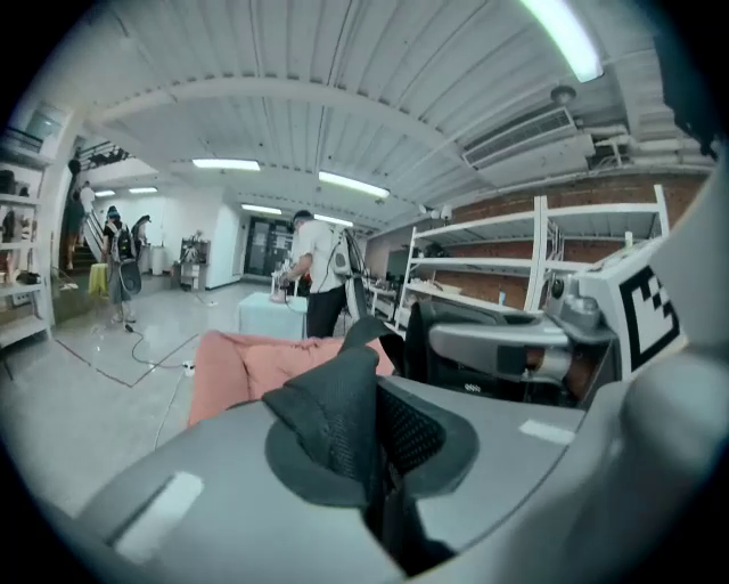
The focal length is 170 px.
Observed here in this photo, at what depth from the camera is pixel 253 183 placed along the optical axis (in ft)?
11.582

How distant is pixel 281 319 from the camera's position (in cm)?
144.1

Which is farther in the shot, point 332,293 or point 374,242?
point 374,242

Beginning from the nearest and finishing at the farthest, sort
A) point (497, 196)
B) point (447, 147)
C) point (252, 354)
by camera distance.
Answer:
point (252, 354) < point (447, 147) < point (497, 196)

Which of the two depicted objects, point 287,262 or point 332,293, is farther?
point 287,262

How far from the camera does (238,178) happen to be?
127.12 inches

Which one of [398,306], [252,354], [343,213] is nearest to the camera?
[252,354]

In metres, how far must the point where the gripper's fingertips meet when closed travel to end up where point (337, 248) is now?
1.281

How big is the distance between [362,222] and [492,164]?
4.429 meters

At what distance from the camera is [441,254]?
2381 mm

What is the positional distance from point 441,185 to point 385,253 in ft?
9.219

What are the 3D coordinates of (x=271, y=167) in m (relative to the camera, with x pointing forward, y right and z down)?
(2.810, -1.880, -2.529)

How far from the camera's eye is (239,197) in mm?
4346

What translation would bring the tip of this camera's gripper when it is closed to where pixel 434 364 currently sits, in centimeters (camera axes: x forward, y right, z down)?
(2.3, 5.2, 0.9)

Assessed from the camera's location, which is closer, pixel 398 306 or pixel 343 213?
pixel 398 306

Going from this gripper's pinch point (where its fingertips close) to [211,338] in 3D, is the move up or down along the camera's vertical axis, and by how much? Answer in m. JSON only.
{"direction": "down", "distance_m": 0.073}

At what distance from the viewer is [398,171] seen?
265.4cm

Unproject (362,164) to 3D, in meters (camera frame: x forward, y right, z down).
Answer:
(2.626, -0.022, -2.219)

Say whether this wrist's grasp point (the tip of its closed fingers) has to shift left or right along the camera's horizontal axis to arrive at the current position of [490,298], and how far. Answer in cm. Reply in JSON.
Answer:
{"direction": "right", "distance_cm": 169.8}

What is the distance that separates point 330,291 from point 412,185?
2.943 meters

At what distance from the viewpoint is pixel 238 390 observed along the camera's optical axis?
1.158 ft

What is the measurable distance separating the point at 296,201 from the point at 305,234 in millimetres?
4456

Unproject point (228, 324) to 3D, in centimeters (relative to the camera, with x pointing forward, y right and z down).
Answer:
(232.9, -218.4, 53.8)

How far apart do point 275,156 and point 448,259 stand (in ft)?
11.327

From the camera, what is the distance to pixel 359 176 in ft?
9.921

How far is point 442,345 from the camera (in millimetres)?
122

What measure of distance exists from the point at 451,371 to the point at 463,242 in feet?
9.748
